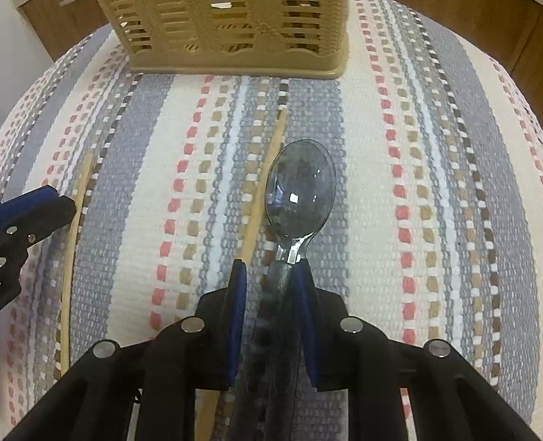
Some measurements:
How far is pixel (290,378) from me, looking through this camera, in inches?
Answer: 4.7 in
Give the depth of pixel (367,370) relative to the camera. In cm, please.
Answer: 6.4 cm
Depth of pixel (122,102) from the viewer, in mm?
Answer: 199 mm
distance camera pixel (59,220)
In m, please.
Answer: 0.147 m
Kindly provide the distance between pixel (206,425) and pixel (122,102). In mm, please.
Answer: 231 mm
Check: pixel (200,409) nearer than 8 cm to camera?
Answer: No
